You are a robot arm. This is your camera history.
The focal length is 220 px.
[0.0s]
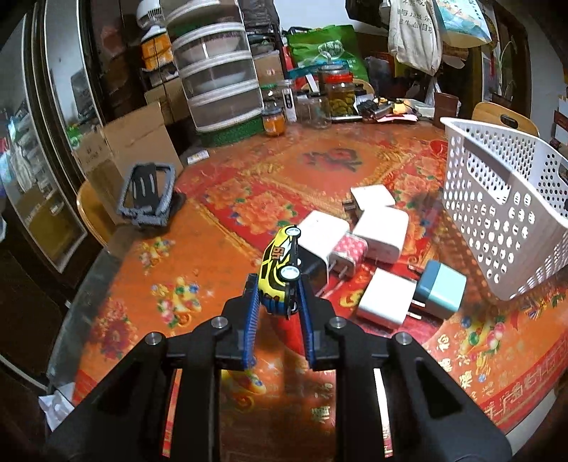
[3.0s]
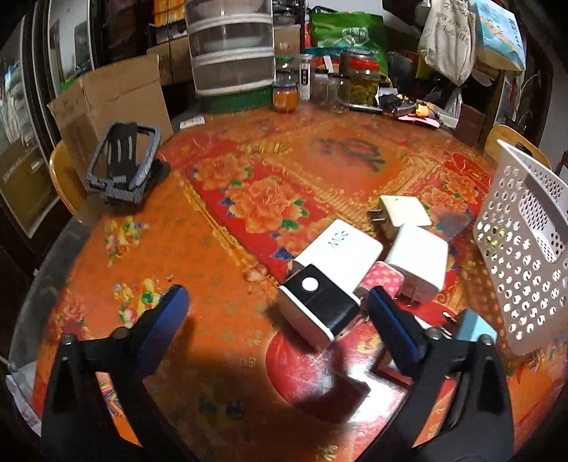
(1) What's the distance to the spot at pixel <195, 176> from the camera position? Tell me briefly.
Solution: Maybe 32.6 centimeters.
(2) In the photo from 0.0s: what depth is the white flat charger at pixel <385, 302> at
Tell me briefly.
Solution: 16.4 centimeters, roughly.
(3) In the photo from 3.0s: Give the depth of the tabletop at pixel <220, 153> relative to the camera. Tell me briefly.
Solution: Maybe 37.6 centimeters.
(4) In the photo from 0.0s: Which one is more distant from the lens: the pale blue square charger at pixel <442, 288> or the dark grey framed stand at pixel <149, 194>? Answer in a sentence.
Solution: I think the dark grey framed stand.
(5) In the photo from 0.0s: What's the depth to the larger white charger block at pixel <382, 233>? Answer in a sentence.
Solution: Its depth is about 21.5 centimeters.
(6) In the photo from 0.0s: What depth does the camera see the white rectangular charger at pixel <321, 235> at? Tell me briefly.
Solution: Maybe 23.4 centimeters.
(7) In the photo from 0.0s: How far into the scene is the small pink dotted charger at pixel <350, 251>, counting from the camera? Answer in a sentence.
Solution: The small pink dotted charger at pixel <350, 251> sits about 21.1 centimeters away.
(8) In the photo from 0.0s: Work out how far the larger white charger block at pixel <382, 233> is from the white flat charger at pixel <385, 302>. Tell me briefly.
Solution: Somewhere around 8.0 centimeters.
